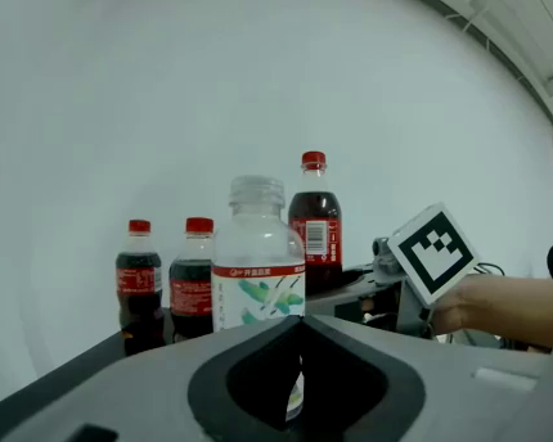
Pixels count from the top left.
Query: Work out how far point (x=457, y=194) is from the camera's viewpoint.
Result: 0.501 m
Query: Which of point (x=349, y=314) and point (x=131, y=256) is at the front, depth-wise?
Result: point (x=349, y=314)
Query: Say the depth of point (x=228, y=68).
Result: 0.462 m
Query: Determine whether point (x=140, y=256) is located at a distance greater than 0.4 m from the camera.
Result: nope
Query: Not the pixel distance, the real one: how far is point (x=457, y=194) from point (x=405, y=314)?
Result: 0.649 m
Query: the depth at point (x=405, y=314)?
Result: 0.136 m
